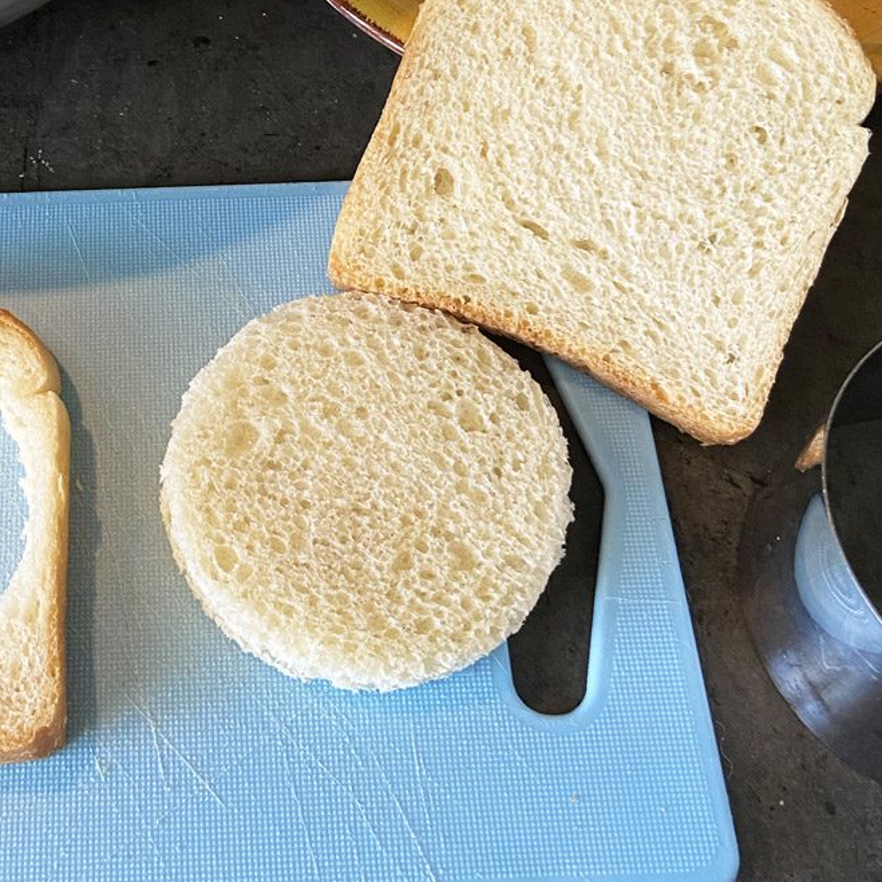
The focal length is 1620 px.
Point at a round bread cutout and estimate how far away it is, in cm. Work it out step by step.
Pixel: (364, 491)
Opposite edges: (174, 431), (561, 552)
Apparent size = sqrt((561 - 174)^2 + (552 - 431)^2) = 405 px
Real size: about 8.6 cm
Depth = focal length * real size / apparent size = 1620 * 8.6 / 405 = 34.4 cm
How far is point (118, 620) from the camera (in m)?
0.35
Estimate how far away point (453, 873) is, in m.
0.33
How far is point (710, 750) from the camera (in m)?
0.34
